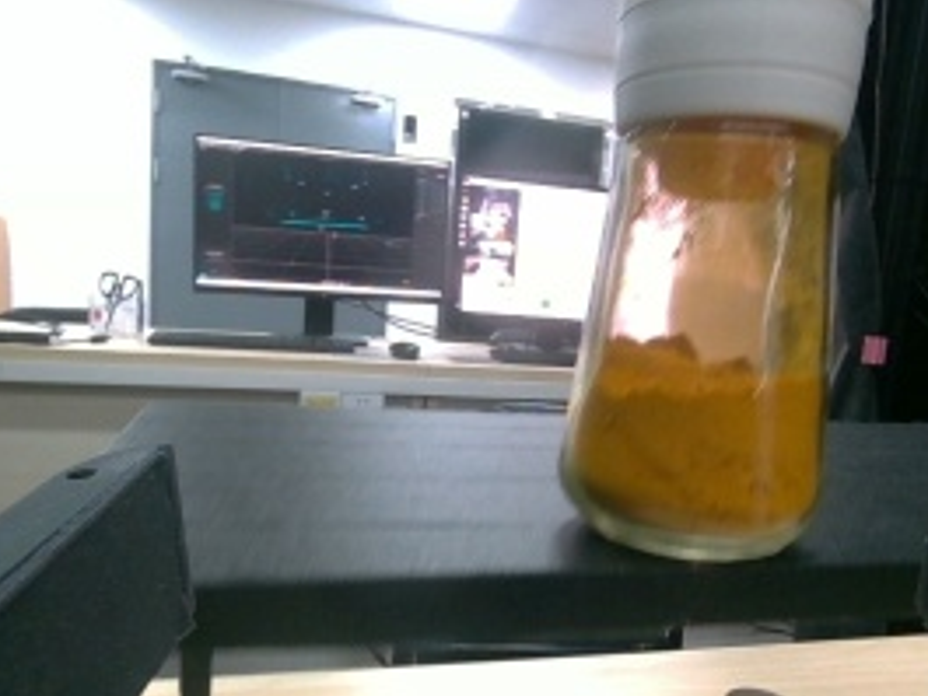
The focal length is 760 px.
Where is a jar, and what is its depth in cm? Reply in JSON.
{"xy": [705, 400], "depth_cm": 17.7}
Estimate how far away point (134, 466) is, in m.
0.086
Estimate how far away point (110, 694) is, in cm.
7.9
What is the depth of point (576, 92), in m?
4.132
